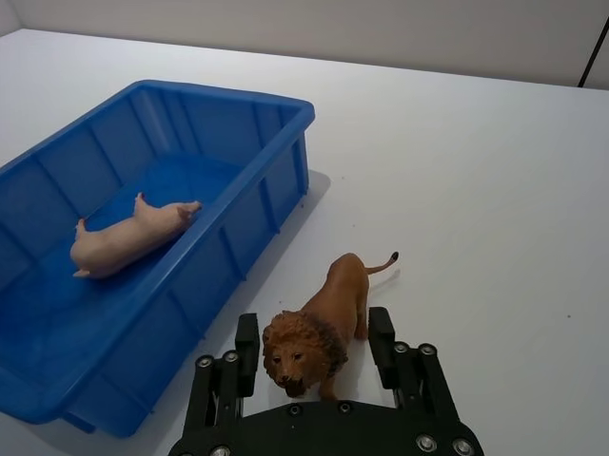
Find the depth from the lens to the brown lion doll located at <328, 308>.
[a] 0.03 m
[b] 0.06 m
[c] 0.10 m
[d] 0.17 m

[d]

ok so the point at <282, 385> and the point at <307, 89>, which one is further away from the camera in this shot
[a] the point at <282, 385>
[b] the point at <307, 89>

[b]

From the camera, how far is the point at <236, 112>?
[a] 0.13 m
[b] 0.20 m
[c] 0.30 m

[c]

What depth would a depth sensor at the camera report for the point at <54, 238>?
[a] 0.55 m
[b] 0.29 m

[b]

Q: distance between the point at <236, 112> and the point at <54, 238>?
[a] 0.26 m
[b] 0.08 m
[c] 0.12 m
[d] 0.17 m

[d]

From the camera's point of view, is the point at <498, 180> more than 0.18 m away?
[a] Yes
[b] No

[a]

